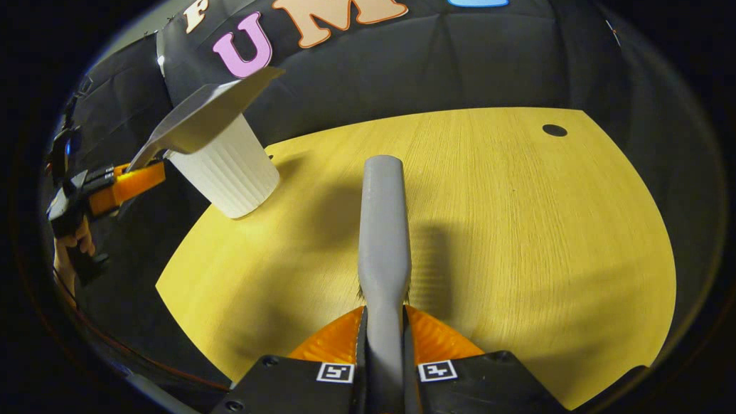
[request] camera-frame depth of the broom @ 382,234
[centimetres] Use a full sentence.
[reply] In camera coordinates, the broom @ 382,234 has a depth of 13.3 cm.
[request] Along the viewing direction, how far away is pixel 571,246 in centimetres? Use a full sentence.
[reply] The camera sees pixel 571,246 at a depth of 17.3 cm.
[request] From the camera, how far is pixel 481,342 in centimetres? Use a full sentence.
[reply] The distance between the lens and pixel 481,342 is 14.7 cm.
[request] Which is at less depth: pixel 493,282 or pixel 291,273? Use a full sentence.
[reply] Of pixel 493,282 and pixel 291,273, the one in front from the camera's view is pixel 493,282.
